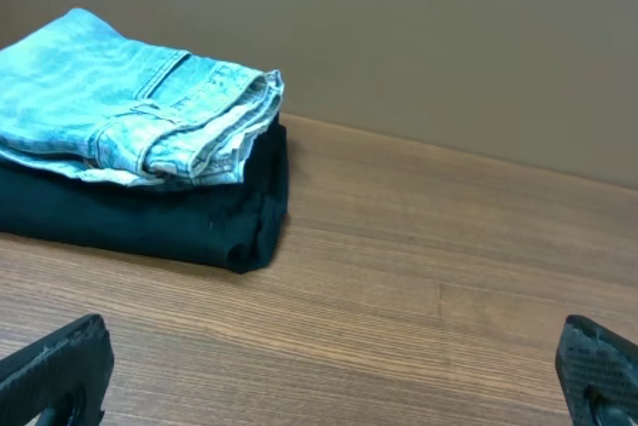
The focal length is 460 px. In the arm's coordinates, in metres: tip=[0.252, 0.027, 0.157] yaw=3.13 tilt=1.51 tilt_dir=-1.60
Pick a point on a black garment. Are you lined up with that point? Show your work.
Black garment: at (212, 224)
Going straight down, the gripper lands: below the picture
Error right in the picture ≈ -0.064 m
Error up in the picture ≈ 0.212 m
Picture right, in the arm's axes = (cos(yaw), sin(yaw)) = (cos(3.13), sin(3.13)) = (-1.000, 0.012)
Picture up, in the arm's axes = (-sin(yaw), cos(yaw)) = (-0.012, -1.000)
Move = error right * picture right + error up * picture up = -0.064 * (-1.000, 0.012) + 0.212 * (-0.012, -1.000) = (0.061, -0.213) m
New position = tip + move = (0.252, 0.027) + (0.061, -0.213) = (0.313, -0.186) m
Distance to move = sqrt(0.061^2 + (-0.213)^2) = 0.222 m
Lined up (within 0.02 m)? 0.222 >= 0.02, so no
